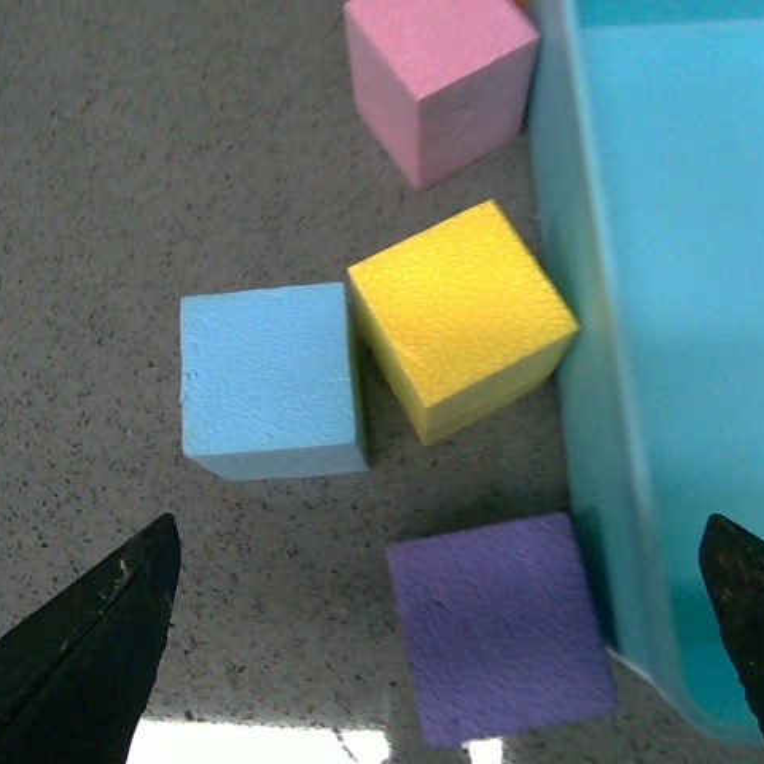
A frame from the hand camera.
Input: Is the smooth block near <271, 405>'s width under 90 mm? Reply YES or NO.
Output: YES.
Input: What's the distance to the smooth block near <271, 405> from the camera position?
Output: 211 mm.
